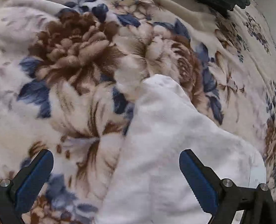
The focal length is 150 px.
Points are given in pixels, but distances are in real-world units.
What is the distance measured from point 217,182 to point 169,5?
0.921ft

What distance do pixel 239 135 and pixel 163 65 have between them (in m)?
0.191

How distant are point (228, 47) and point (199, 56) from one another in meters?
0.111

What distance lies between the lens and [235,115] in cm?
23.8

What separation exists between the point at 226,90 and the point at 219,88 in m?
0.019

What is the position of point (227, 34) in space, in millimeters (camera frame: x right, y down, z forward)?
(218, -174, 281)

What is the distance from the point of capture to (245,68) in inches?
10.87

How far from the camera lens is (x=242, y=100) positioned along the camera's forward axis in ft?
0.824

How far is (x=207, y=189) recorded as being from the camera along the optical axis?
71 millimetres

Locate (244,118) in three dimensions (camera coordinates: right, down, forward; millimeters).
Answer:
(211, 15, 247)

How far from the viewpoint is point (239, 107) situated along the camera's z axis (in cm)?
24.5

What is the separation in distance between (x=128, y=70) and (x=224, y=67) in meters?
0.194

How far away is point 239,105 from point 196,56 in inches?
4.98

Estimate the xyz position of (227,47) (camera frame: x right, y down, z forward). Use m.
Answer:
(0.197, -0.131, 0.266)

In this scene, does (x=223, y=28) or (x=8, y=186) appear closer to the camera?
(x=8, y=186)

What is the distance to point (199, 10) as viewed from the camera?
258mm

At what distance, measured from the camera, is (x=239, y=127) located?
238 millimetres

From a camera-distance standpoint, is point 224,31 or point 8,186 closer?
point 8,186

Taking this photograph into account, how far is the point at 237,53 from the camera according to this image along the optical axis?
27.8cm

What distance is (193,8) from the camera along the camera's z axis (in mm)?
251
